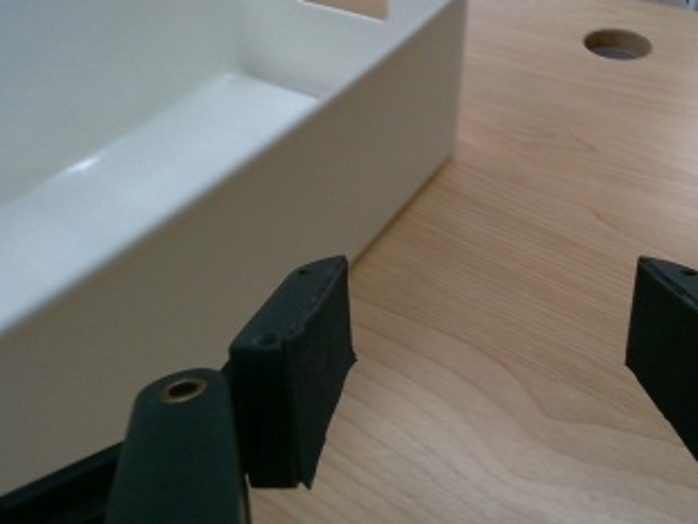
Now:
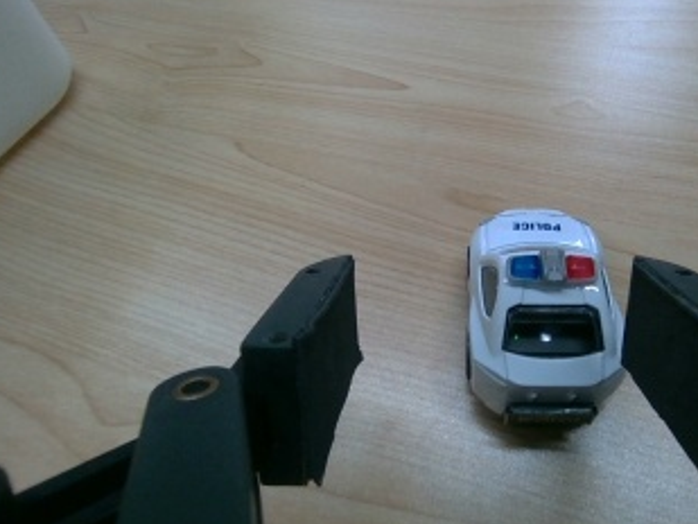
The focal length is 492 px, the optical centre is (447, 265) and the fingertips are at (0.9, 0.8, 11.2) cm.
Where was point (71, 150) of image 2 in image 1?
[460, 196]
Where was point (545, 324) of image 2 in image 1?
out of view
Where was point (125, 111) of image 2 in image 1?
[495, 172]
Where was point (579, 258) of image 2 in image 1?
out of view
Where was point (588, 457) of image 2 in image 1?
out of view
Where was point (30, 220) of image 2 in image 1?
[445, 246]
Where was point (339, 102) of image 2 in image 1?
[672, 193]
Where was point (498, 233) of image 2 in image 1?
out of view
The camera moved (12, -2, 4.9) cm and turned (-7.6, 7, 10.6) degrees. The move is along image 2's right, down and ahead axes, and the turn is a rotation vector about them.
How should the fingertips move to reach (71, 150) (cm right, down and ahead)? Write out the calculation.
In image 1: (460, 196)
Lens distortion: small
Without the rotation = (460, 196) rotated by (7.6, -7, -10.6) degrees = (380, 132)
Parallax in x = 380 - 71 = 309 px
Pixels from centre = 380 - 447 = -67 px
Depth = (focal length · move right - pixels from centre · move ahead) / parallax = (492 · 12 - (-67) · 4.9) / 309 = (5904 - (-328.3)) / 309 = 6232.3 / 309 = 20.2 cm
Right of the camera ≈ -15.6 cm
Down from the camera ≈ -4.8 cm
Offset = (right, down, depth) - fingertips = (-15.6, -4.8, 20.2) - (0.9, 0.8, 11.2) = (-16.5, -5.6, 9.0) cm
Would closing now pinch that exact spot? no
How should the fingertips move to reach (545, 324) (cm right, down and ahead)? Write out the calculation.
In image 1: out of view, so can't triangulate
Estimated depth ≈ 12.1 cm
Right of the camera = (x - centre x) · depth / focal length = (545 - 447) · 12.1 / 492 = 2.4 cm
Down from the camera = (y - centre y) · depth / focal length = (324 - 265) · 12.1 / 492 = 1.5 cm
Offset = (right, down, depth) - fingertips = (2.4, 1.5, 12.1) - (0.9, 0.8, 11.2) = (1.5, 0.7, 0.9) cm
Would closing now pinch that exact spot? maybe
